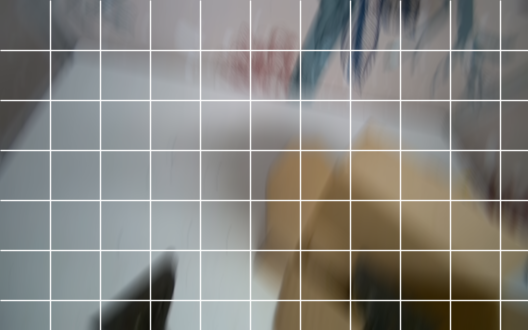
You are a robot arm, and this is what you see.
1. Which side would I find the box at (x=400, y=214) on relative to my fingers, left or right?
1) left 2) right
2
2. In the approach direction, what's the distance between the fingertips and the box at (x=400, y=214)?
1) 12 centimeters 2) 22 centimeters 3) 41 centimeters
1
